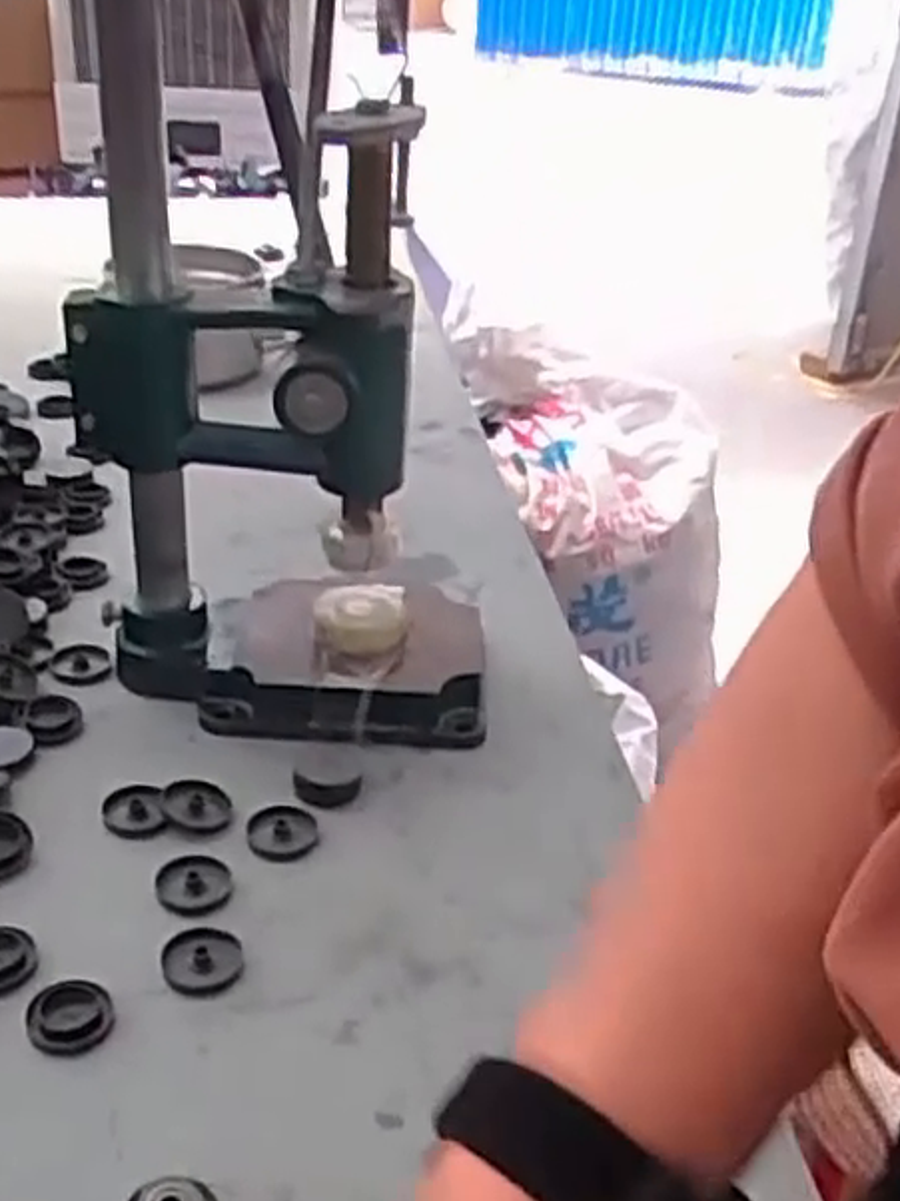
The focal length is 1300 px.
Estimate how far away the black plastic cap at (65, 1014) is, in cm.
49.6
